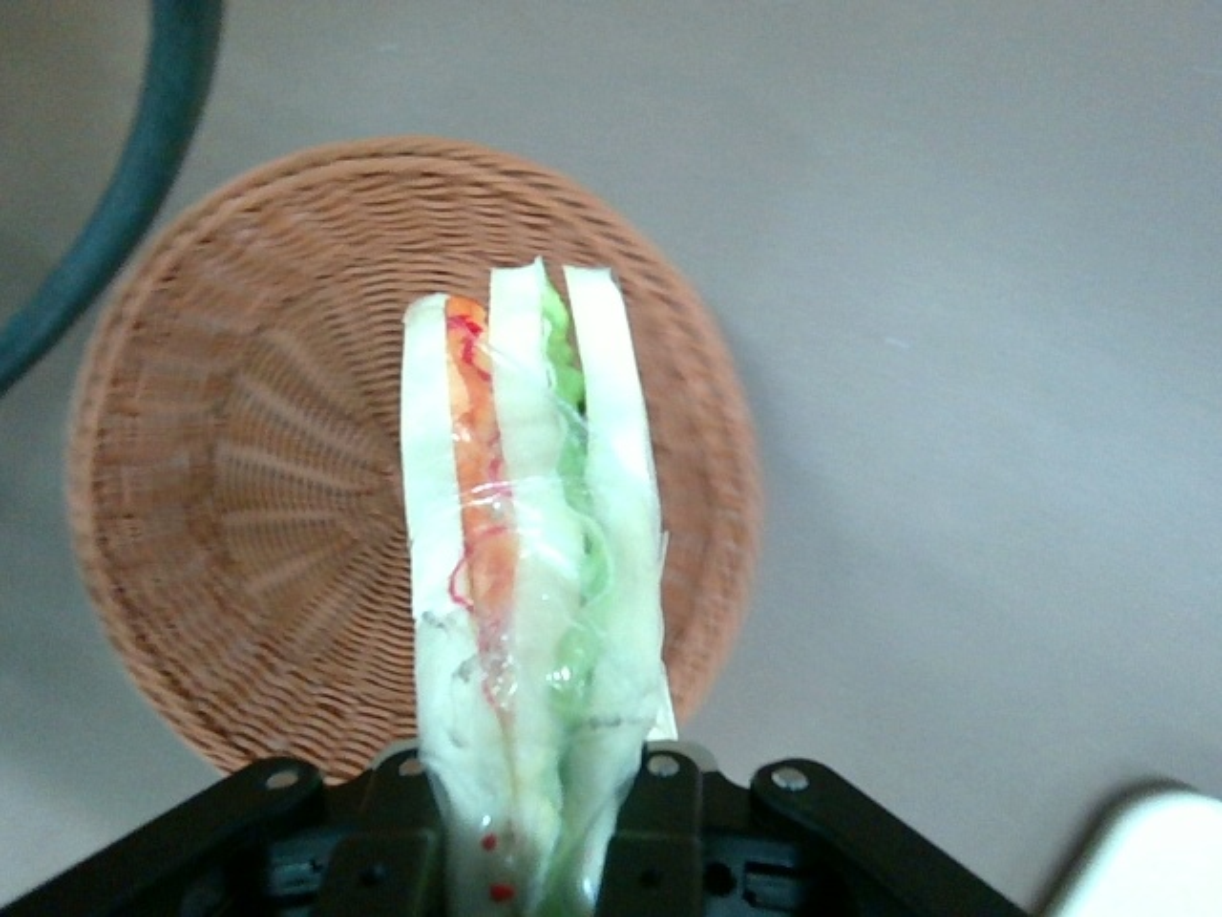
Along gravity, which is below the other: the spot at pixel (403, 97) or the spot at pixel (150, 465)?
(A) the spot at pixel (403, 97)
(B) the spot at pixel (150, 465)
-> A
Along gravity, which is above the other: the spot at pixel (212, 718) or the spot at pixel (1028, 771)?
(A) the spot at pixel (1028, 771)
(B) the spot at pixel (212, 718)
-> B
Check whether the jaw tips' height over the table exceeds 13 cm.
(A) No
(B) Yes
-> B
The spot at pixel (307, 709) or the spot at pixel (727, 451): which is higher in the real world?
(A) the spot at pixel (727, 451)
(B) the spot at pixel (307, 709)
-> A
